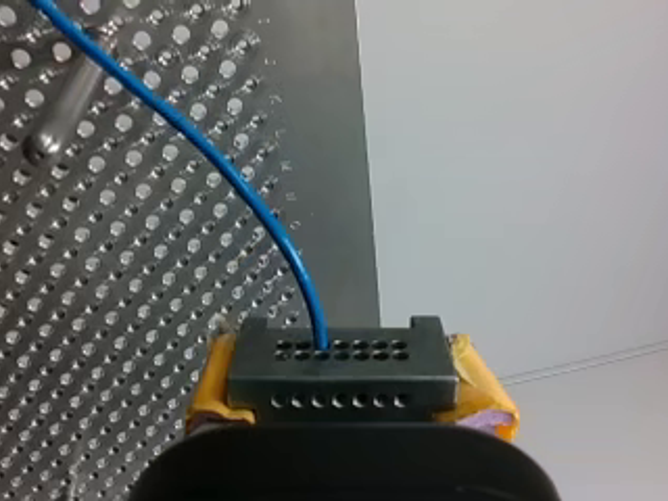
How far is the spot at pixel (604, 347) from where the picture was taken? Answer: 56.9 inches
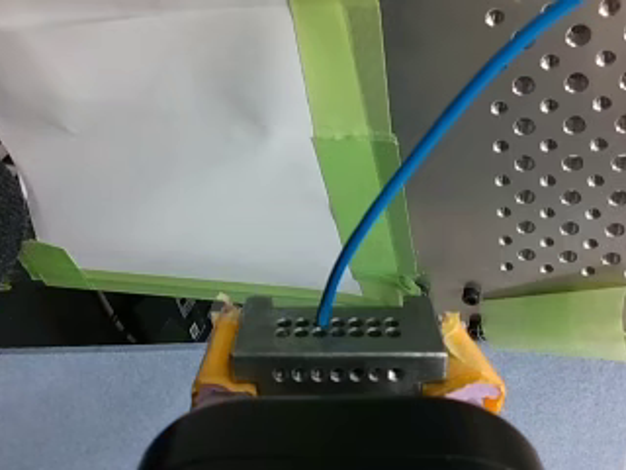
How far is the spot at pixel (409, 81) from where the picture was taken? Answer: 10.2 inches
